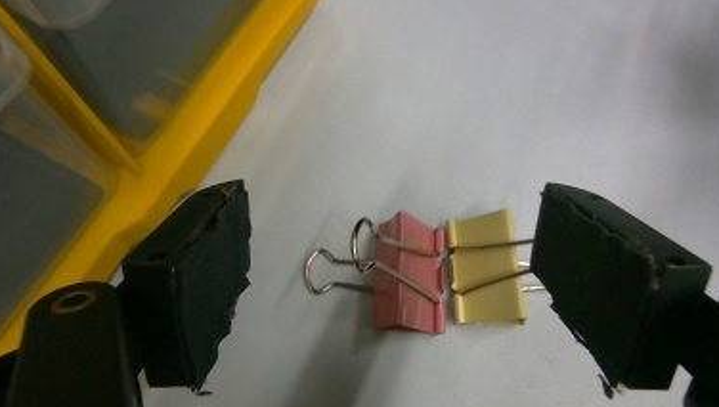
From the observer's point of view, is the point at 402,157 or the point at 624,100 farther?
the point at 624,100

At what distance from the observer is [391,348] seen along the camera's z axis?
158 millimetres

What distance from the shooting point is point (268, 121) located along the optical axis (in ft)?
0.622

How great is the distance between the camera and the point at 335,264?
0.168m

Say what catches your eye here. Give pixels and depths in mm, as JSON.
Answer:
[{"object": "yellow binder clip", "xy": [486, 272], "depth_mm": 159}, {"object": "pink binder clip", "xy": [410, 272], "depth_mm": 151}]

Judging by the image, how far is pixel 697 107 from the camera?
216 mm

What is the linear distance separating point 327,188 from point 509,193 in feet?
0.268

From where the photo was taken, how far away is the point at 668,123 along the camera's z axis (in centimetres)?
21.1

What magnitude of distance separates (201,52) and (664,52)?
0.243 metres

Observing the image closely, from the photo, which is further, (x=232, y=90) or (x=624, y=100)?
(x=624, y=100)

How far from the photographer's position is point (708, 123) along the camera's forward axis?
213 mm

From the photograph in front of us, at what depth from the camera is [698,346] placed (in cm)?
6.7

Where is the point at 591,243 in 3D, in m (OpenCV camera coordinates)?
(0.045, 0.008, 0.081)

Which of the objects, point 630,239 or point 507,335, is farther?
point 507,335

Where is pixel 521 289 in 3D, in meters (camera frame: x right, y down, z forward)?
(0.058, 0.031, 0.150)

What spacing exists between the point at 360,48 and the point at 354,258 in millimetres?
110

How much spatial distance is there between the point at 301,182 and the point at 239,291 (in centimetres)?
9.0

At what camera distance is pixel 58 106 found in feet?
0.347
